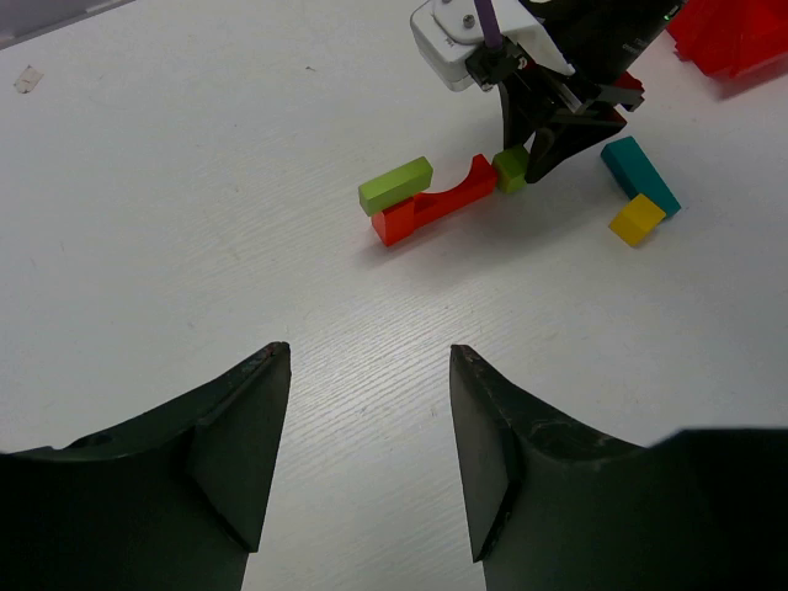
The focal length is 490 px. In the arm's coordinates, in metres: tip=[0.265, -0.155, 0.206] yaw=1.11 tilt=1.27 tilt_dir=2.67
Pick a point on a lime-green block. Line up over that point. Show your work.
Lime-green block: at (392, 187)
Spot straight below the gripper: (375, 433)
Error right in the image: about 0.011 m
Error up in the image: about 0.147 m
Image right, in the arm's axes = (cos(yaw), sin(yaw)) = (cos(1.11), sin(1.11)) = (0.445, 0.896)
Image up, in the arm's axes = (-sin(yaw), cos(yaw)) = (-0.896, 0.445)
Move = error right * image right + error up * image up = 0.011 * (0.445, 0.896) + 0.147 * (-0.896, 0.445) = (-0.127, 0.075) m
Target = tip + move = (0.265, -0.155) + (-0.127, 0.075) = (0.138, -0.080) m
Distance to move = sqrt((-0.127)^2 + 0.075^2) = 0.147 m
Lined up to begin with (within 0.02 m)? 0.147 >= 0.02, so no
